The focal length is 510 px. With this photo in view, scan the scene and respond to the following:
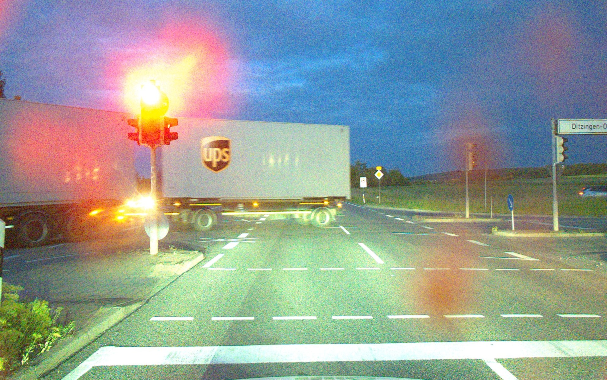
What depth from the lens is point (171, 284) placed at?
8.20m

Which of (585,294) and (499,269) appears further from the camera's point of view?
(499,269)

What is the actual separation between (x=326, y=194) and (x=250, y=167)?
329cm

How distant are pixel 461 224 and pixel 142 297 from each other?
18556mm

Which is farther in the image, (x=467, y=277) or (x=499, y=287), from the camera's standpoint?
(x=467, y=277)

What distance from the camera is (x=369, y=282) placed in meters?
8.46

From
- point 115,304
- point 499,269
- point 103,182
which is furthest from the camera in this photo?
point 103,182

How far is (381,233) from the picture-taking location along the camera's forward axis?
58.9ft

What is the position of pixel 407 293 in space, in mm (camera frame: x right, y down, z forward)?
(1460, 1491, 7523)

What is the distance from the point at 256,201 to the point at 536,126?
1071 cm

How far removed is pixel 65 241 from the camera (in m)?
16.1

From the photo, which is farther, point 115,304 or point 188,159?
point 188,159

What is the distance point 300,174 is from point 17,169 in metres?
9.74

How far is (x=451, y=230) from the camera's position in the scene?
19592 millimetres

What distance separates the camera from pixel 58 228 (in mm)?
15107

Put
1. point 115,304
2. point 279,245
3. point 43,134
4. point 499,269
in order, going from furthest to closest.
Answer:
1. point 43,134
2. point 279,245
3. point 499,269
4. point 115,304

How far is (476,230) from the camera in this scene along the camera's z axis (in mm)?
19577

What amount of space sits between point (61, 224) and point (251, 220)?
1033 cm

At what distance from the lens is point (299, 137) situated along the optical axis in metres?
20.1

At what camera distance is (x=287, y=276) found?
8.89 meters

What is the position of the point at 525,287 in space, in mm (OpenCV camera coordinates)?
(3444, 1520, 8105)

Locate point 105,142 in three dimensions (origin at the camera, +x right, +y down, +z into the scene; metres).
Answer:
(-6.56, -1.37, 16.49)

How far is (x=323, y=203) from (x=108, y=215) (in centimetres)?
833
